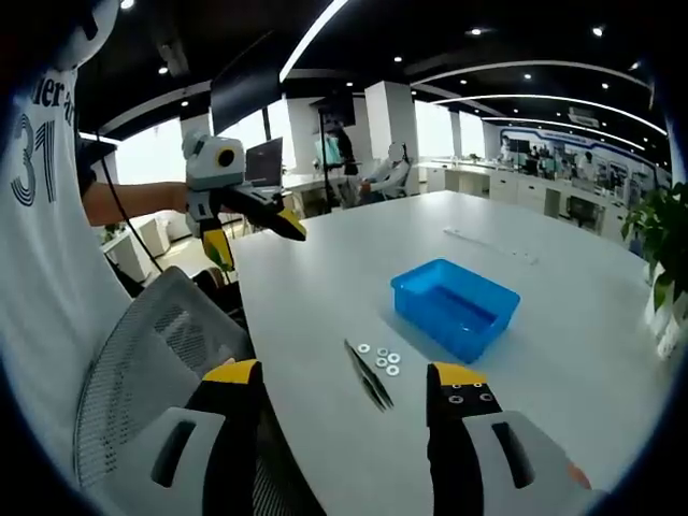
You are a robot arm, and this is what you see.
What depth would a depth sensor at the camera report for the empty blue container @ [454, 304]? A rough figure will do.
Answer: approximately 1 ft
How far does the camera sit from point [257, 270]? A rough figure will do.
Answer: approximately 2 ft
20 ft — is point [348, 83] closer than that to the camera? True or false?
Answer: true
